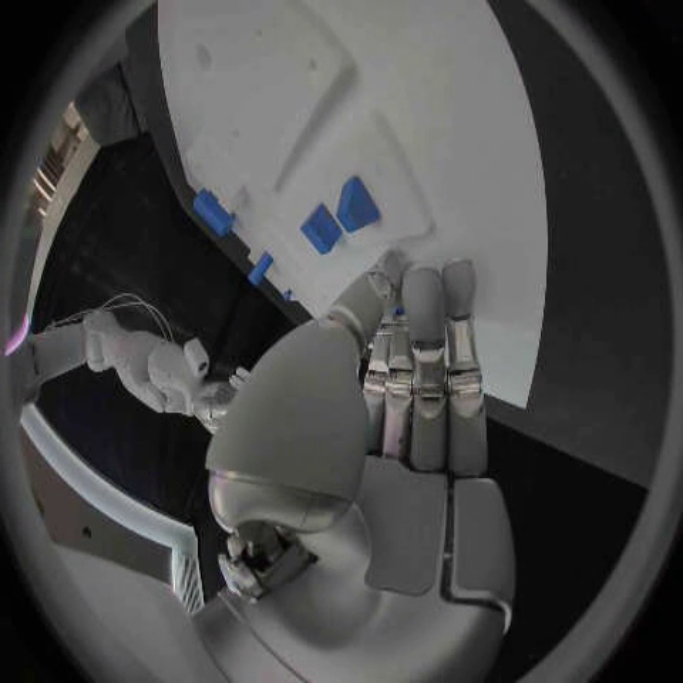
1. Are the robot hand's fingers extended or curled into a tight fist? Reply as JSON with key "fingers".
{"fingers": "extended"}
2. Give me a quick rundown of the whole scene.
Wrist view of a grey robot hand reaching over a pale tabletop with several blue pieces on and near its edge. Another robot arm is visible on the left, over a dark area. The round lens border darkens the edges of the frame.
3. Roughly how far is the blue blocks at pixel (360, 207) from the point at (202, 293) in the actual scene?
Around 107.4 centimeters
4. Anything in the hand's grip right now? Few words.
Maybe a small blue piece at the fingertips
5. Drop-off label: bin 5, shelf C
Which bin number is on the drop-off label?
Bin 5
